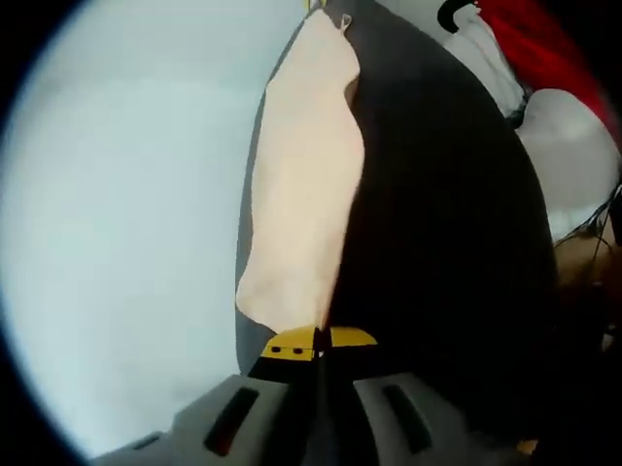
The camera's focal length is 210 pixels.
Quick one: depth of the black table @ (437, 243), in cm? about 7.4 centimeters
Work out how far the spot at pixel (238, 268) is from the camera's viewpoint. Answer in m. about 0.578 meters
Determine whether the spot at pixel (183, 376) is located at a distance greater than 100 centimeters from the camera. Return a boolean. false
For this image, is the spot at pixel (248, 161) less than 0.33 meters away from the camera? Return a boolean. false
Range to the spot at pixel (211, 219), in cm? about 62.9 centimeters
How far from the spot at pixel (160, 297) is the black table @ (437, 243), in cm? about 69.4 centimeters
